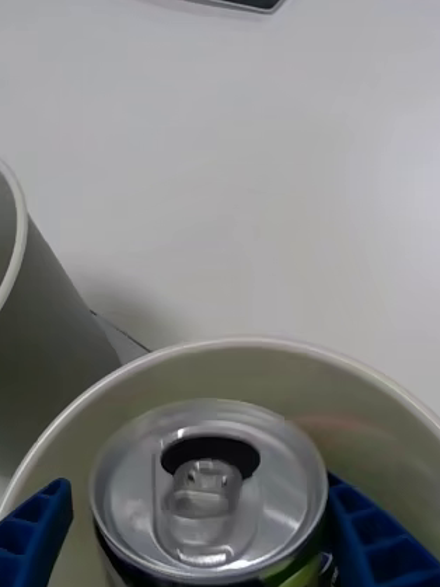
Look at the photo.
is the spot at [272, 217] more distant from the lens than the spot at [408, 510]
Yes.
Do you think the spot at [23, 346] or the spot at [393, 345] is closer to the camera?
The spot at [23, 346].
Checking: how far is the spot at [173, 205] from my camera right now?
598 millimeters.
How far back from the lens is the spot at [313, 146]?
597 millimeters.
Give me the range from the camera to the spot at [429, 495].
230 millimeters.
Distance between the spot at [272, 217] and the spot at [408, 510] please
358 millimeters.
